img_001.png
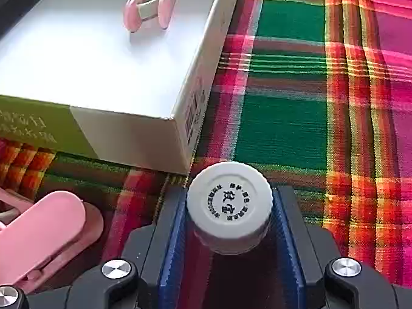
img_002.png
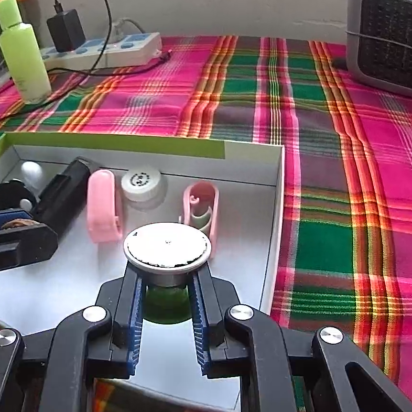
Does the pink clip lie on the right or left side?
Left.

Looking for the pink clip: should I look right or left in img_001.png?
Left.

